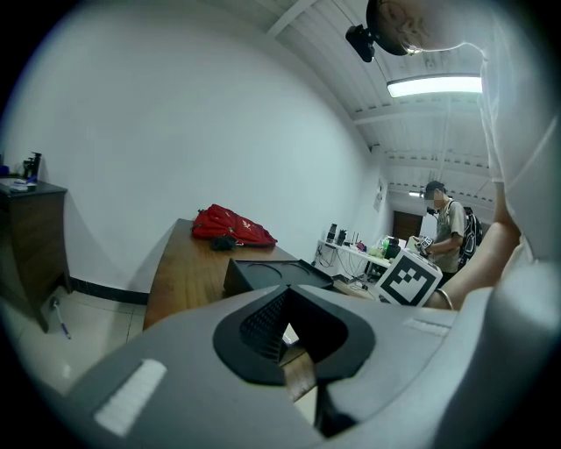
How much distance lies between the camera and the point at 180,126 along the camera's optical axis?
1.980 feet

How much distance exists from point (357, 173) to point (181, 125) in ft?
7.842

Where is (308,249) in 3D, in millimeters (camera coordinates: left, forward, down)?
(-324, 1594, 320)

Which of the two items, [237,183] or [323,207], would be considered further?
[323,207]

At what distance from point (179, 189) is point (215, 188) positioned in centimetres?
23.9

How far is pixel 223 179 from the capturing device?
86.4cm

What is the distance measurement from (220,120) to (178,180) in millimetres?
504

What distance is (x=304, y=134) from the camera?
3.901 feet

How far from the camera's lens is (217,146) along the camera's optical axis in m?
0.783

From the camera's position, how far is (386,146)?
6.948 ft

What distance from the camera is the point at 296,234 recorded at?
4.637 ft

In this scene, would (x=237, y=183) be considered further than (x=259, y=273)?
Yes

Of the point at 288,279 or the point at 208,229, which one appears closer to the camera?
the point at 288,279

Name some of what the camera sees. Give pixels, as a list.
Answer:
- person (447,223)

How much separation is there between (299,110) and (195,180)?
1.172 m

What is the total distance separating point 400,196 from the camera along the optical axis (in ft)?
12.117

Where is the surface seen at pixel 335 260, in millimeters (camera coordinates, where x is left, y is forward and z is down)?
(-816, 1937, 567)

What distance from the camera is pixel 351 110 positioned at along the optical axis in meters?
1.611
